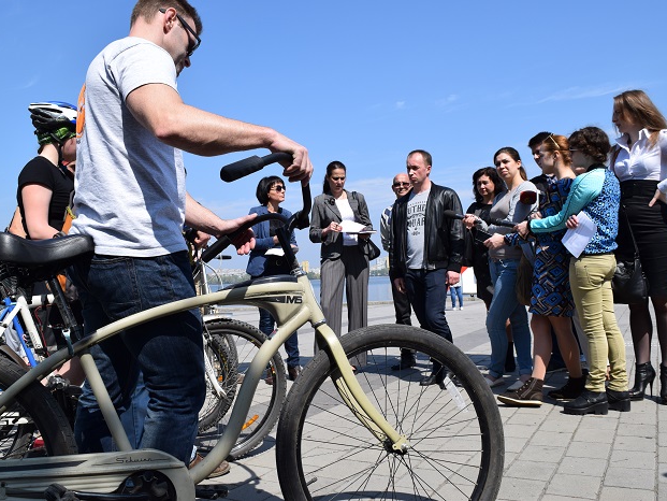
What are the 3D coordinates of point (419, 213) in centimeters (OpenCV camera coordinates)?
(82, -35, 678)

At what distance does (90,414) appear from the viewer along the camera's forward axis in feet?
8.74

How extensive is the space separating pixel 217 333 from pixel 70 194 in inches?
44.5

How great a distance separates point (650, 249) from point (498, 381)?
1.72 meters

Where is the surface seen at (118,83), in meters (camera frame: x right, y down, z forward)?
(-0.69, -0.54, 2.29)

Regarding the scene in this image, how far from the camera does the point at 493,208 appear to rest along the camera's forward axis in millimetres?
6504

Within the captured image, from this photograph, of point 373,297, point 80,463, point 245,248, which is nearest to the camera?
point 80,463

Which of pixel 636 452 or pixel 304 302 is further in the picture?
pixel 636 452

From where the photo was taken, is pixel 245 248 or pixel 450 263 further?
pixel 450 263

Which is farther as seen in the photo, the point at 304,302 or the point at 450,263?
the point at 450,263

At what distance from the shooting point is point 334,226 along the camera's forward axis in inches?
280

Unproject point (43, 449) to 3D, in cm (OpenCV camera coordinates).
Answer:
(-103, 71, 252)

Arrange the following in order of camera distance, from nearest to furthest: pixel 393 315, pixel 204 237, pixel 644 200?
pixel 204 237
pixel 644 200
pixel 393 315

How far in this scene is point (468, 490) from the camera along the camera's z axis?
285cm

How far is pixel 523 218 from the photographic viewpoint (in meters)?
5.96

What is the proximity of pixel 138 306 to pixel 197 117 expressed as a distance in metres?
0.67

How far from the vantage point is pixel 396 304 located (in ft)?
24.9

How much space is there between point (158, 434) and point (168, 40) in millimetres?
1355

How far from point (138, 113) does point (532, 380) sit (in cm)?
403

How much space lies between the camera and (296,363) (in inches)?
277

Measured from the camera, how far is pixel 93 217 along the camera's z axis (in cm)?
243

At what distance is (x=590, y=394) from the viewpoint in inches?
195

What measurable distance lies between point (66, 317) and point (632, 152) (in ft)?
14.1
